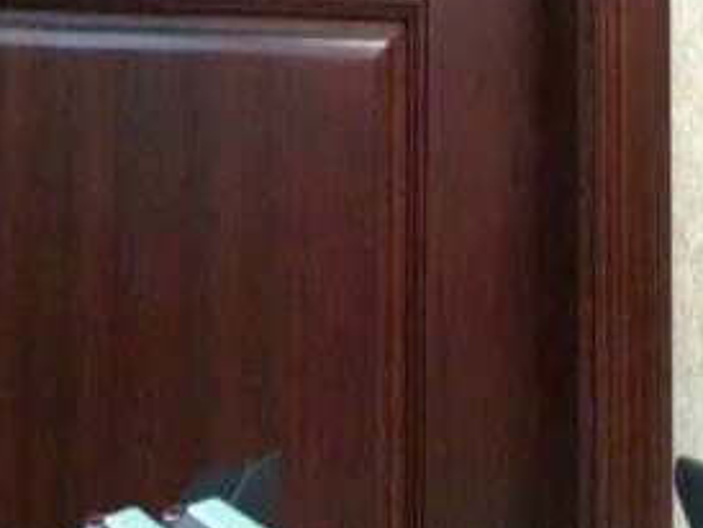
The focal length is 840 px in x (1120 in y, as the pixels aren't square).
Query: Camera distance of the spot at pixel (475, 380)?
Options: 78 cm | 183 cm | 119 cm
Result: 78 cm
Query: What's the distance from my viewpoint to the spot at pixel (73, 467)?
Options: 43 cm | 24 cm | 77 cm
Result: 77 cm
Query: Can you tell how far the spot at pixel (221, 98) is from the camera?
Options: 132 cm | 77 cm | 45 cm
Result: 77 cm
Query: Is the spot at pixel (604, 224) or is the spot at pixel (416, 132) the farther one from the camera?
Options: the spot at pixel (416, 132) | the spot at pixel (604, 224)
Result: the spot at pixel (416, 132)
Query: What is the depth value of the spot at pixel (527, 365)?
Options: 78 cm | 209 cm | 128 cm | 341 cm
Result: 78 cm
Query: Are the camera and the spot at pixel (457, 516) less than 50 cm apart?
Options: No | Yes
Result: No
